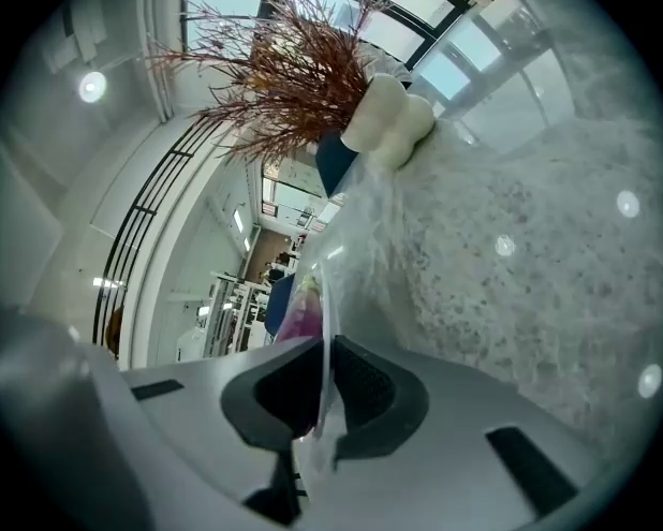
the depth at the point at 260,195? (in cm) 491
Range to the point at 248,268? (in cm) 481
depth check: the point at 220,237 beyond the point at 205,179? yes
